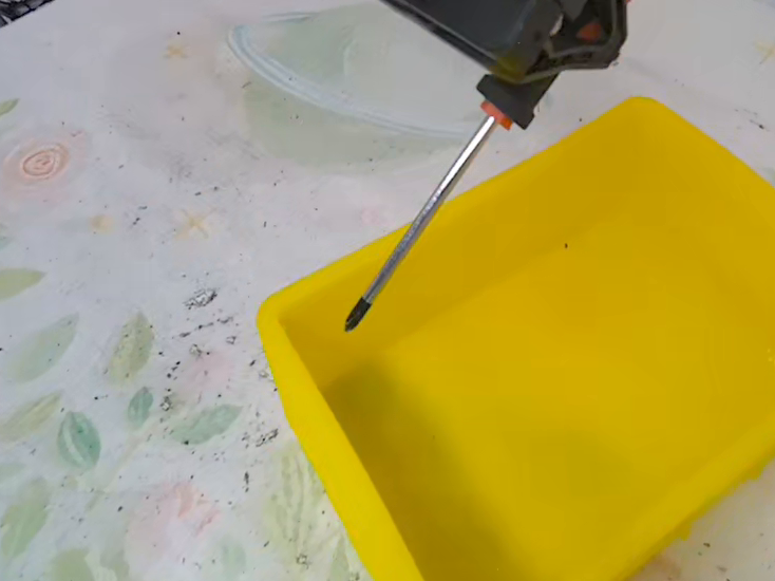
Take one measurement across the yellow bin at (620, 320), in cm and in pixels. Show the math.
True size ≈ 24.4 cm
Opposite edges: (345, 524), (763, 180)
Apparent size = √((763 - 345)² + (524 - 180)²) = 541 px
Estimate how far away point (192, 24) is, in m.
0.593
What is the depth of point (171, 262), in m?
0.439
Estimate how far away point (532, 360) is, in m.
0.379
